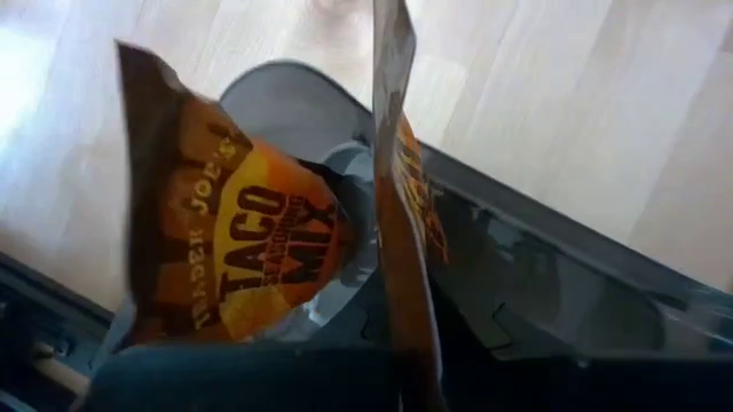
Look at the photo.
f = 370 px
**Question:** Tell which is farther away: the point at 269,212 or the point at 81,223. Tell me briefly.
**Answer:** The point at 81,223, I'd say.

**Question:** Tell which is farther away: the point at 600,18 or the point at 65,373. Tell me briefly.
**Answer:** The point at 65,373, I'd say.

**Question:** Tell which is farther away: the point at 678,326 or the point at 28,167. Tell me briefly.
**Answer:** The point at 28,167, I'd say.

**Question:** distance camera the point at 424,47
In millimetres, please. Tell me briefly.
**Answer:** About 184 millimeters.

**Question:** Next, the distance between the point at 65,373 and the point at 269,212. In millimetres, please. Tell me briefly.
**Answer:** Estimated: 195 millimeters.

